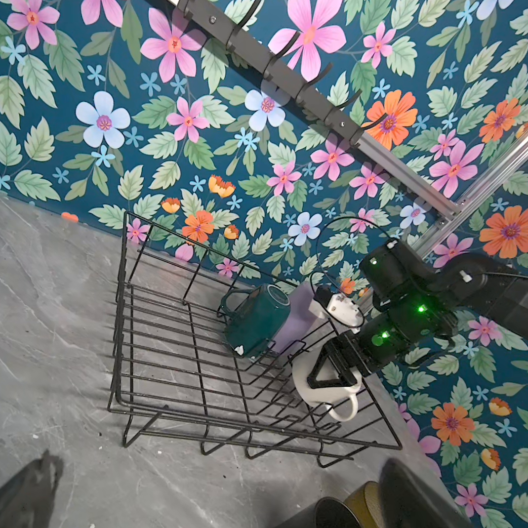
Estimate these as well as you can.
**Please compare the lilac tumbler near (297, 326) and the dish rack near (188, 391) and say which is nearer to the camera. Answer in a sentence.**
The dish rack is closest.

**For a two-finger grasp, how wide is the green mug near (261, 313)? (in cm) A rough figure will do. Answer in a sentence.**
I'd say 11 cm.

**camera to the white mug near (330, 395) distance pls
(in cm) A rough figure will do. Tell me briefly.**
Depth: 53 cm.

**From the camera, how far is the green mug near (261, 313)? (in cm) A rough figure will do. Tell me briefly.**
Close to 55 cm.

